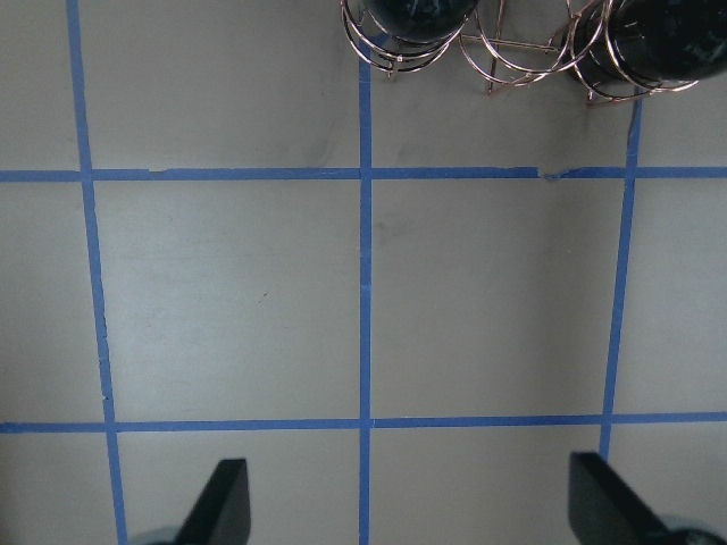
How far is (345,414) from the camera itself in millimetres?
507

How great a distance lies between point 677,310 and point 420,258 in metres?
0.250

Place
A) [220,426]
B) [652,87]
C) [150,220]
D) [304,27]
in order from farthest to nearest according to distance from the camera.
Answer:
1. [220,426]
2. [150,220]
3. [304,27]
4. [652,87]

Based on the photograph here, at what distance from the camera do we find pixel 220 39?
1.435 feet

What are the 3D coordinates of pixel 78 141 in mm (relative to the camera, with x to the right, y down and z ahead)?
(-251, -110, 450)

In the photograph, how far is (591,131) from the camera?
0.460 meters

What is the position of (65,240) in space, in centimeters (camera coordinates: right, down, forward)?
(-27.2, -2.6, 46.7)

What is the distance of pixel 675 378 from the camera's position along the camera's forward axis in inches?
20.03

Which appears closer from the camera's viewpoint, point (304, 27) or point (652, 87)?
point (652, 87)

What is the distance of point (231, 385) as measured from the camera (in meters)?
0.498

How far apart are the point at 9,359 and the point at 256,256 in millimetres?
252

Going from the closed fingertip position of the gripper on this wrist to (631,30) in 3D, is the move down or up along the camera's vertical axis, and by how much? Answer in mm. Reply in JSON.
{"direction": "up", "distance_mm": 208}

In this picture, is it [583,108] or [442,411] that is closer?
[583,108]

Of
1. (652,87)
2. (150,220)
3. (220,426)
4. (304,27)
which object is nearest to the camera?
(652,87)

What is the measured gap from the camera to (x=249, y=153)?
456 mm

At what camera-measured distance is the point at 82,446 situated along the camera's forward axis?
0.506m

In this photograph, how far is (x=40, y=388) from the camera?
0.493 meters

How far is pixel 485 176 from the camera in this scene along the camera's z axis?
46.5 centimetres

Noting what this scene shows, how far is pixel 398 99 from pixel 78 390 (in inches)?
15.70

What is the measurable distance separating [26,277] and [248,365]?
8.39 inches

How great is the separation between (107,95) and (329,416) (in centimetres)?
34.8

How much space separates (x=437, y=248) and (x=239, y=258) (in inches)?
7.09

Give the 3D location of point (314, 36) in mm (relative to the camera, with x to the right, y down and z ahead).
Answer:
(-47, -195, 439)

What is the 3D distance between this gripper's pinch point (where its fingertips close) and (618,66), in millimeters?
307

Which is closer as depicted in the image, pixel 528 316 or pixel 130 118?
pixel 130 118

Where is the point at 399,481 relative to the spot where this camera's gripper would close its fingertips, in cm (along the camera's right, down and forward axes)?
(1.8, 15.2, 36.3)

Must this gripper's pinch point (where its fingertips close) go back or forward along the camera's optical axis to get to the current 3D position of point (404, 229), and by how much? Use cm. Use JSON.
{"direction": "forward", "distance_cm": 31.3}
